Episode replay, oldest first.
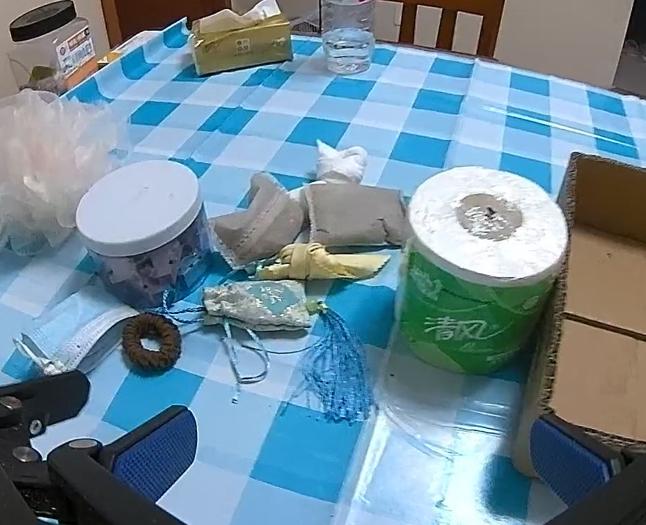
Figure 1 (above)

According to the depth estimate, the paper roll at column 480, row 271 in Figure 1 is two hundred fifty-six millimetres from the camera.
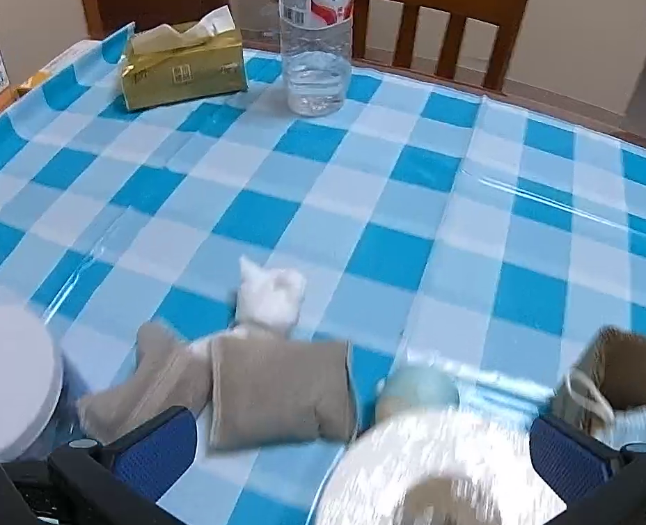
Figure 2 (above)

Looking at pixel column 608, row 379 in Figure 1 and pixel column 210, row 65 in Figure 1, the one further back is pixel column 210, row 65 in Figure 1.
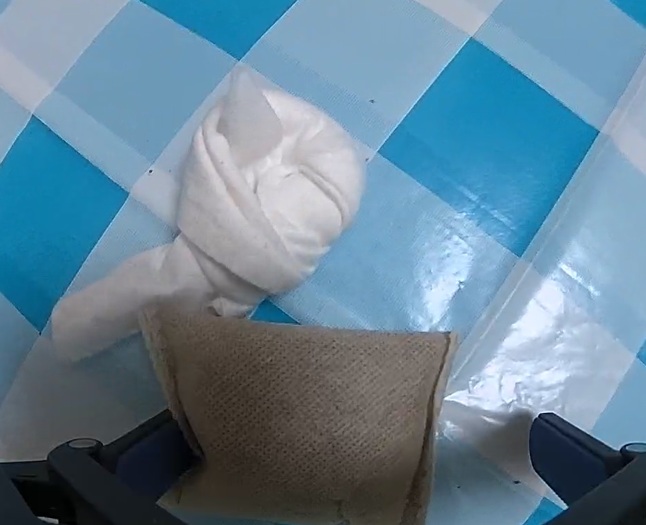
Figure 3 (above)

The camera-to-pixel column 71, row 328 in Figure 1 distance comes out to three hundred twenty millimetres.
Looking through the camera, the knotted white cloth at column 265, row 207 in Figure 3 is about one hundred twenty-four millimetres away.
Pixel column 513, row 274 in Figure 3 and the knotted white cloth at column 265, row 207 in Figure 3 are seventy-seven millimetres apart.
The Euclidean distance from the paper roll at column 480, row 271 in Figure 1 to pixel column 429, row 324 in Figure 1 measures fifty-eight millimetres.
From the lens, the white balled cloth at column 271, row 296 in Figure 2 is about three hundred eleven millimetres away.
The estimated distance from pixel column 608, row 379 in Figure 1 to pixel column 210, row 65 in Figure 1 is five hundred eighty-five millimetres.
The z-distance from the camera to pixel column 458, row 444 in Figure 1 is two hundred eighty-seven millimetres.
